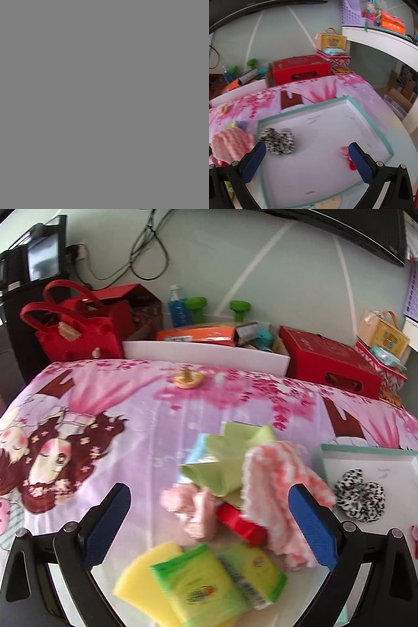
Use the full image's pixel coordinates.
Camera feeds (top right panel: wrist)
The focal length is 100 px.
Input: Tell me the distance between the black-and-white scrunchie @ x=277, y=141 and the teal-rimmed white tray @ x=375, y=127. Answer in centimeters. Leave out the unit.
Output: 25.1
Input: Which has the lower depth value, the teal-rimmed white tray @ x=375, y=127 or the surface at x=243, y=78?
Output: teal-rimmed white tray @ x=375, y=127
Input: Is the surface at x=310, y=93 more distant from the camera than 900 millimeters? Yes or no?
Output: no
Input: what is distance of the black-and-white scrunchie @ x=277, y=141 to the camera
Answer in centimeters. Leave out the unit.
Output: 20.0
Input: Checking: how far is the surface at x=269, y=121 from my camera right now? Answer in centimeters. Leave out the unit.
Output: 26.2
